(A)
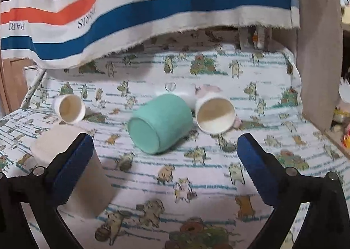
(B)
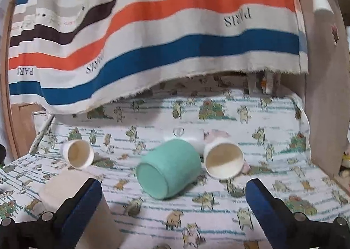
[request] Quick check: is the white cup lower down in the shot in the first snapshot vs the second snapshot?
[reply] no
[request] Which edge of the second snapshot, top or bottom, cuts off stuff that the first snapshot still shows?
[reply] bottom
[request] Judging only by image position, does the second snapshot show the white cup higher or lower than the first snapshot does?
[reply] lower
